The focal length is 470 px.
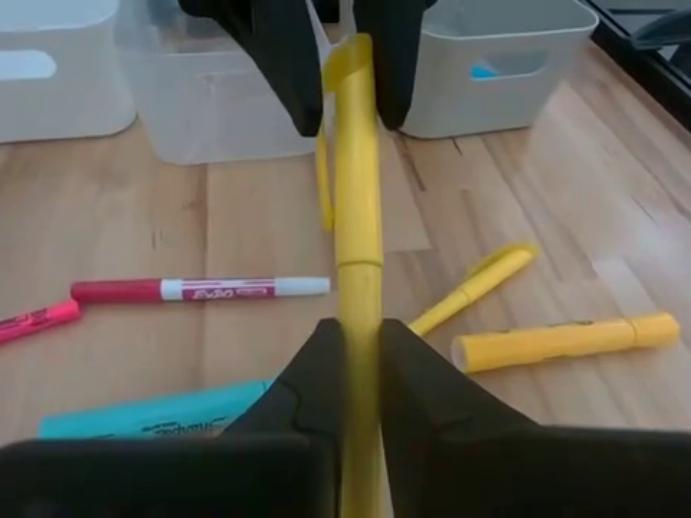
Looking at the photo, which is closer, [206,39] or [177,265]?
[177,265]

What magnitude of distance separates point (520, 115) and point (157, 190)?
0.897ft

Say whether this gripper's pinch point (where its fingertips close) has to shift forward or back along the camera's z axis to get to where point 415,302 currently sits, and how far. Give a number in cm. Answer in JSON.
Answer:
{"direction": "forward", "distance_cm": 15.1}

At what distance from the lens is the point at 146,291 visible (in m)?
0.237

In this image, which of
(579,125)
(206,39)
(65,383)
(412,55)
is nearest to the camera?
(412,55)

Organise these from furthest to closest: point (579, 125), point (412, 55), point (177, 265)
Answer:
point (579, 125)
point (177, 265)
point (412, 55)

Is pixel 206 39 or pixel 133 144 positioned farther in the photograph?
pixel 206 39

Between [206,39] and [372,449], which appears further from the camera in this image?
[206,39]

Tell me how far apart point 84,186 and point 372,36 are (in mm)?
247

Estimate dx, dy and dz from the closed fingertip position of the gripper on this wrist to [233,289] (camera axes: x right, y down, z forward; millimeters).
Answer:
(-62, -3, 136)

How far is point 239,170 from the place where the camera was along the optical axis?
0.316 meters

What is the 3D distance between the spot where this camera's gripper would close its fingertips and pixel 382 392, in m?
0.022

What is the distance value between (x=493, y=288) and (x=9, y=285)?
0.267 m

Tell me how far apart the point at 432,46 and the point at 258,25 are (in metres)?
0.216

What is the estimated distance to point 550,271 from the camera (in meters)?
0.286

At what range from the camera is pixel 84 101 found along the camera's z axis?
29.8 centimetres

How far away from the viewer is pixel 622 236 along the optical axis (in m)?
0.312

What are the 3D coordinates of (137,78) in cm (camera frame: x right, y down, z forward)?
(-12.3, -10.7, 26.7)

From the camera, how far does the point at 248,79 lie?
276 mm

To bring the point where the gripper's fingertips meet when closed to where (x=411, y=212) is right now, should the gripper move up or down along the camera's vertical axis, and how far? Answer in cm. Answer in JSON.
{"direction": "up", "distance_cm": 4.9}

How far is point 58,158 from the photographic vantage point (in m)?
0.307

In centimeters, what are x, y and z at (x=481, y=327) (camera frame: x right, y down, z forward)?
(7.2, 3.7, 25.5)

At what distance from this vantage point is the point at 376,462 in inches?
3.86

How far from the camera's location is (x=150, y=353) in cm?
22.4

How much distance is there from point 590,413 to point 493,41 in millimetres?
223

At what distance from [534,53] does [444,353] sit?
228 mm

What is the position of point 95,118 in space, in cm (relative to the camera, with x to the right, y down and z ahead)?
(-17.3, -9.7, 31.1)
